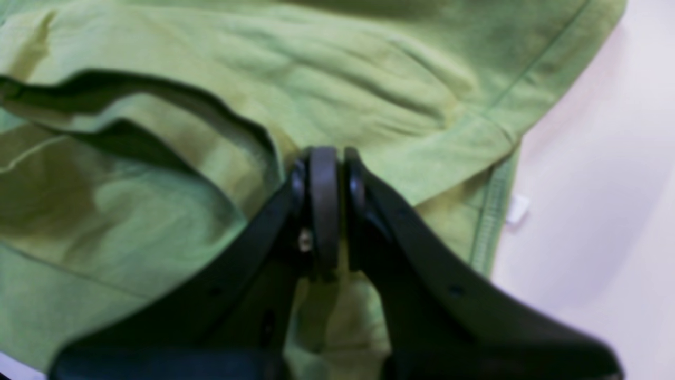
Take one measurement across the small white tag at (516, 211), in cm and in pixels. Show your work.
Physical size ≈ 1.5 cm
Endpoints: (513, 226), (521, 194)
Size in the image = √((521 - 513)² + (226 - 194)²) = 33 px
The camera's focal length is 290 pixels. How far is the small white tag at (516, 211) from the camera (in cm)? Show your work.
Depth = focal length × physical size / size in the image = 290 × 1.5 / 33 = 13.2 cm
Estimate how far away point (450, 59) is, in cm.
12.3
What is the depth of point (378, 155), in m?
0.124
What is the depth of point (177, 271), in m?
0.112
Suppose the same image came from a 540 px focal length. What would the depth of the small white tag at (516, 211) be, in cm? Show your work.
Depth = focal length × physical size / size in the image = 540 × 1.5 / 33 = 24.5 cm
